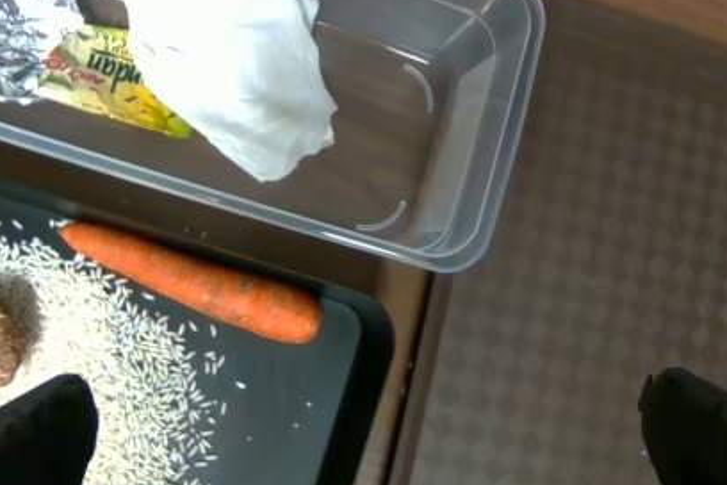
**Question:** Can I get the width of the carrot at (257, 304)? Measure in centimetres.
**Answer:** 2.2 cm.

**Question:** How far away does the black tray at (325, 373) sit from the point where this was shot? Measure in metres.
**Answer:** 0.310 m.

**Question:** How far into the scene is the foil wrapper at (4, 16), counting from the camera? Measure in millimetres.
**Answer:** 282 mm.

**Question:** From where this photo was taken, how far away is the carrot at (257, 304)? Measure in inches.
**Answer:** 11.2 in.

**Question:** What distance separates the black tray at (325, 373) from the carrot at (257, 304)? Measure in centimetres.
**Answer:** 5.9 cm.

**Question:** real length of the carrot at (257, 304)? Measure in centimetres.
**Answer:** 13.3 cm.

